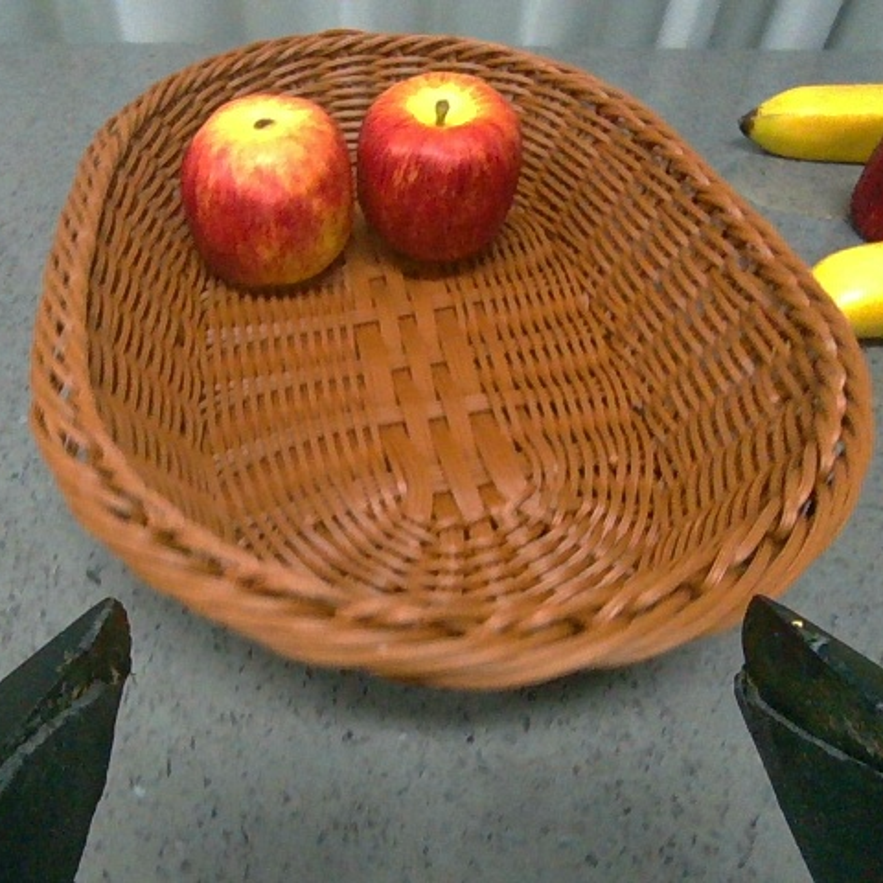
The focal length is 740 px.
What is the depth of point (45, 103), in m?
0.461
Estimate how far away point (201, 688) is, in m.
0.204
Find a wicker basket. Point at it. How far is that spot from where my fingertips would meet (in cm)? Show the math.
Where the fingertips would meet: at (422, 607), depth ≈ 10.2 cm
Wicker basket: at (528, 464), depth ≈ 24.6 cm
Ahead = object depth − fingertip depth = 24.6 − 10.2 = 14.4 cm
Right of the fingertips ≈ 4.8 cm
Down from the fingertips ≈ -1.8 cm
Distance = √(ahead² + right² + down²) = √(14.4² + 4.8² + (-1.8)²) = 15.3 cm
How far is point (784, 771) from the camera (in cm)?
8.9
